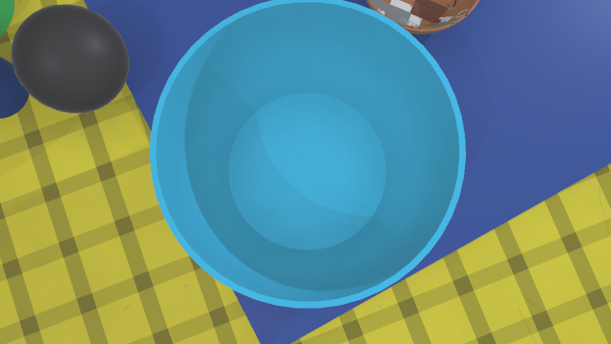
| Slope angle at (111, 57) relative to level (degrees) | 66° |
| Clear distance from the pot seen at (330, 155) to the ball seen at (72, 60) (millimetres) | 58 mm |
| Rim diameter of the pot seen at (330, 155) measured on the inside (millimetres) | 146 mm |
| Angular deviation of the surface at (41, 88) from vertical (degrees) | 39° |
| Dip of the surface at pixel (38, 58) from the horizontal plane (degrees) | 21° |
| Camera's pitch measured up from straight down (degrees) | 7° |
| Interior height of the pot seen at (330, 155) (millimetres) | 93 mm |
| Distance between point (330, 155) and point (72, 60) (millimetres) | 167 mm |
